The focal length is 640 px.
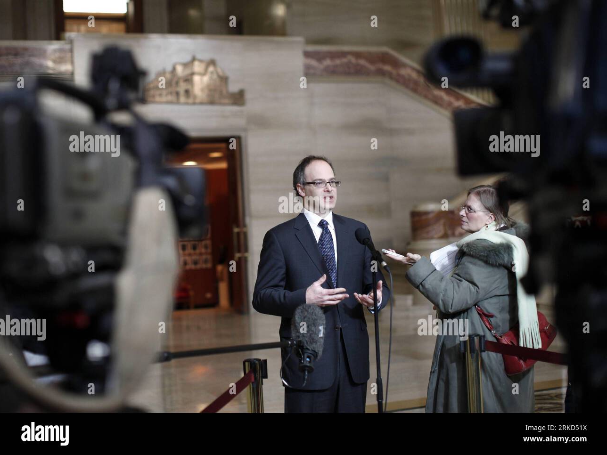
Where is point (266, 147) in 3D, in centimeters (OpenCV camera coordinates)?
(-73, -161, 1295)

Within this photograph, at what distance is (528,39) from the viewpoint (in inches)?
52.6

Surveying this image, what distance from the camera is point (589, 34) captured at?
1.25 meters

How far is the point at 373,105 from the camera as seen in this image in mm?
13358

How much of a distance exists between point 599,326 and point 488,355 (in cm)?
284

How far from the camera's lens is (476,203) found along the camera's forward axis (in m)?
4.07

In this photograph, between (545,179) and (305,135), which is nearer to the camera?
(545,179)

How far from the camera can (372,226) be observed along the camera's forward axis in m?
13.3

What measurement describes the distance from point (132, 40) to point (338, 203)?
16.5ft

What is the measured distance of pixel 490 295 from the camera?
3.98m

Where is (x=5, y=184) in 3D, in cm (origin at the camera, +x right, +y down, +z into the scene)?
(-54, -8, 117)

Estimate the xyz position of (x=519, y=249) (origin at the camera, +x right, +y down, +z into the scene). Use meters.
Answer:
(1.32, 0.14, 3.96)

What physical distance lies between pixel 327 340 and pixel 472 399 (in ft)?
3.54

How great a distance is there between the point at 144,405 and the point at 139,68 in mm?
5330

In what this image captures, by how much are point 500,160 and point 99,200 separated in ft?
2.89

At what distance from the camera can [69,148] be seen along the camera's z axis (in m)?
1.22

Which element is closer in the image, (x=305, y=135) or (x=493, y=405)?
(x=493, y=405)

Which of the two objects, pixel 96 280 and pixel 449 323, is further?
pixel 449 323

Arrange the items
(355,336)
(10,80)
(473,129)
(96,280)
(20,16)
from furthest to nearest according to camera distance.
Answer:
(20,16) > (10,80) > (355,336) > (473,129) > (96,280)

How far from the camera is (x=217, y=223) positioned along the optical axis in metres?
16.8

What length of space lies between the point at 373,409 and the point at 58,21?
11.9 metres

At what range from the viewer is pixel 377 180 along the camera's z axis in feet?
43.6

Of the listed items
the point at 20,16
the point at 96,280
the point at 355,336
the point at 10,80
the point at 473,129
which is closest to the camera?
the point at 96,280
